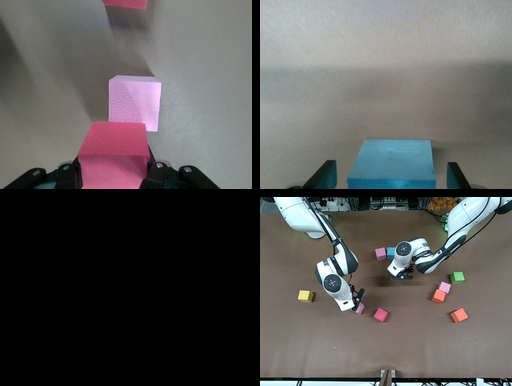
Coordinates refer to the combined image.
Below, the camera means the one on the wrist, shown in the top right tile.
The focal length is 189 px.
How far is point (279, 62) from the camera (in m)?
0.160
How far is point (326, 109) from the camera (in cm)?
17.1
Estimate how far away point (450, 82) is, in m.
0.162
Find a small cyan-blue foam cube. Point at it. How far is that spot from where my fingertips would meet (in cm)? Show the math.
Where the fingertips would meet: pixel (392, 171), depth ~ 16.4 cm
Small cyan-blue foam cube: pixel (392, 178), depth ~ 12.5 cm
Forward = object depth - fingertip depth = 12.5 - 16.4 = -3.9 cm
Right of the fingertips ~ 0.2 cm
Down from the fingertips ~ -1.0 cm
Distance = sqrt(forward**2 + right**2 + down**2) = sqrt((-3.9)**2 + 0.2**2 + (-1.0)**2) = 4.0 cm
